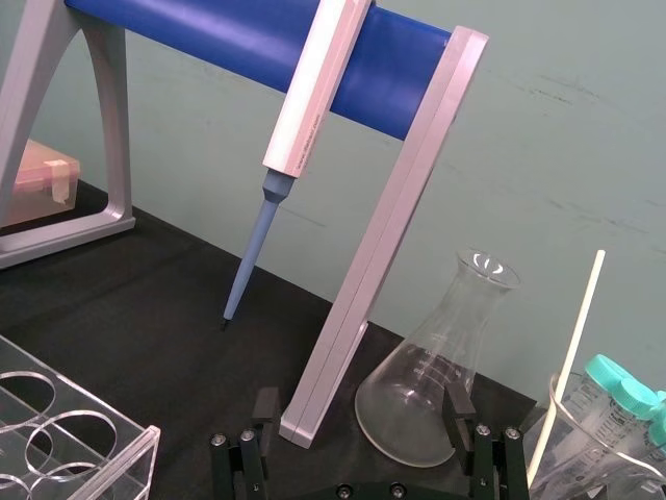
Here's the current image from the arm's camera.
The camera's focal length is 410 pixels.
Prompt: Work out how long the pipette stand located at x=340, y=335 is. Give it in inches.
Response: 10.9

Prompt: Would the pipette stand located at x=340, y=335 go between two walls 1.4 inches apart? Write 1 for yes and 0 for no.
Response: 1

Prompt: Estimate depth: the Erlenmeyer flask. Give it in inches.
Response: 10.8

